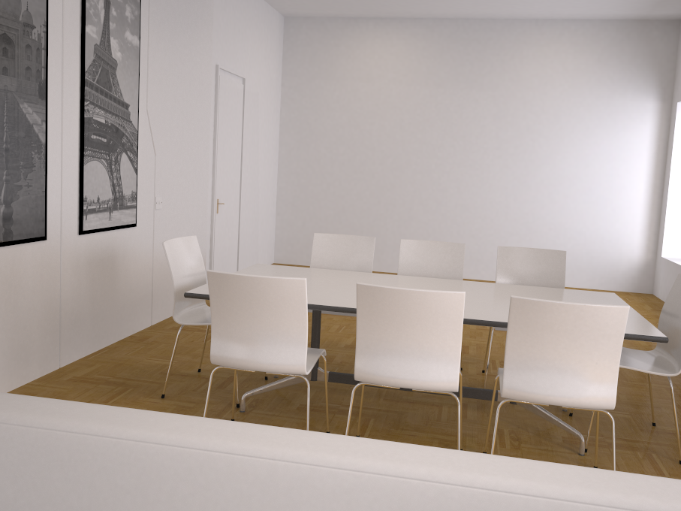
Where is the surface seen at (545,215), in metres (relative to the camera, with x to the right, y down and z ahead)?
(2.75, -0.54, 8.91)

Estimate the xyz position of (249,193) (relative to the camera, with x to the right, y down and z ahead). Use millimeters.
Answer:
(-1155, -789, 8447)

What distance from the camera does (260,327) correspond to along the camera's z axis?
310cm

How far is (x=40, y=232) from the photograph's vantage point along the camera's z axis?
13.5 feet

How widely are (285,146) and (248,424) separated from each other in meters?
8.30

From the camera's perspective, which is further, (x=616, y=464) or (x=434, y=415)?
(x=434, y=415)

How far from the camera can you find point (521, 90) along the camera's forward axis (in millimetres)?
8786

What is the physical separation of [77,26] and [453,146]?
18.8 ft

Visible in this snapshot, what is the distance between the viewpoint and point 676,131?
8.26 meters

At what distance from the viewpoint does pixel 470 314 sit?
3379mm

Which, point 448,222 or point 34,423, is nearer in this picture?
point 34,423

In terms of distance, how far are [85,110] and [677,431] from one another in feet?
13.3

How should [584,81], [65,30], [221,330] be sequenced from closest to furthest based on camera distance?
[221,330] < [65,30] < [584,81]

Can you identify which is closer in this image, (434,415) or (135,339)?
(434,415)

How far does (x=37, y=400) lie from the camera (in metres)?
1.54

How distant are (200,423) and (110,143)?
12.5 feet

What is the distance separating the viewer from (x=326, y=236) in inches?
199

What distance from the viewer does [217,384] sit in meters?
4.31

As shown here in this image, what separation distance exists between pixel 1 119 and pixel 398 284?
8.14ft

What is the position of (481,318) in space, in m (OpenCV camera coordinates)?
(0.70, 0.31, 3.29)

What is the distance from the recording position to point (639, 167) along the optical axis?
8616 millimetres

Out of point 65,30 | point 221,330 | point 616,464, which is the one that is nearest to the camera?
point 221,330

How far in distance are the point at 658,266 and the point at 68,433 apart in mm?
8540
